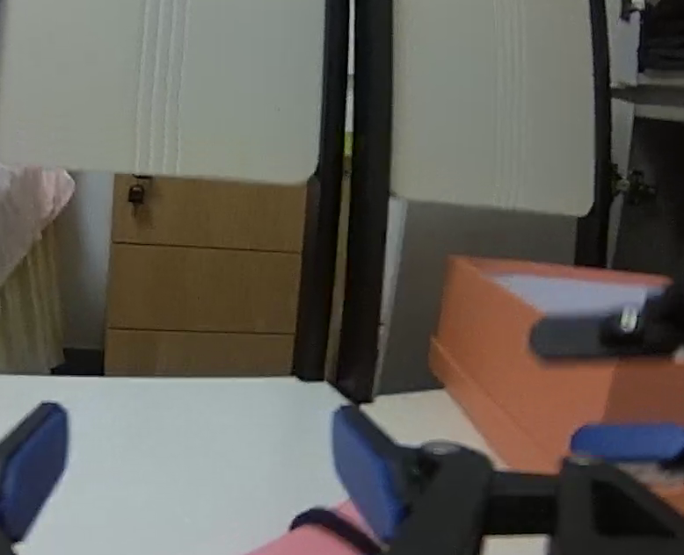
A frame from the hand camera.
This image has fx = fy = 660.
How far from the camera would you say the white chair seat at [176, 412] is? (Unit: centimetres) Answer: 51.2 centimetres.
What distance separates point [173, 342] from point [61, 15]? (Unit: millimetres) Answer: 691 millimetres.
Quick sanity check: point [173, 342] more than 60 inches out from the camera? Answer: No.
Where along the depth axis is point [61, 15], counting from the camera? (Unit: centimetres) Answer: 50.0 centimetres.
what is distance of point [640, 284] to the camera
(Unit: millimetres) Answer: 728 millimetres.
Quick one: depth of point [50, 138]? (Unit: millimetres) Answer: 511 millimetres.
